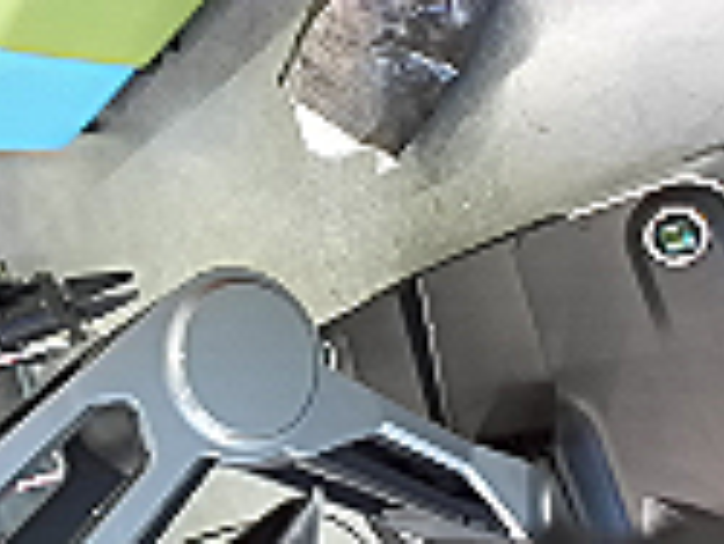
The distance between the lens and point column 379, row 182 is 1.055 m.
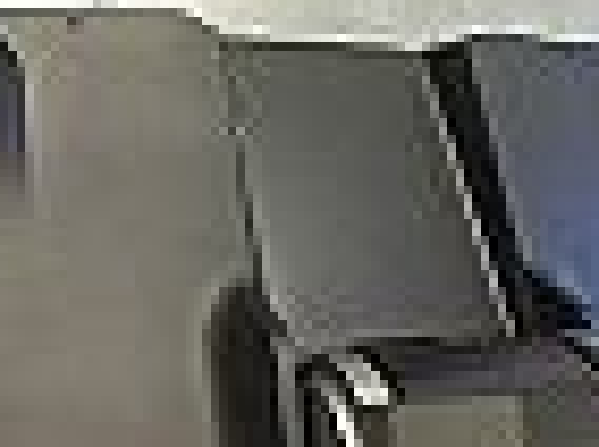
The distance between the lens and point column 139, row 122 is 0.470 m.
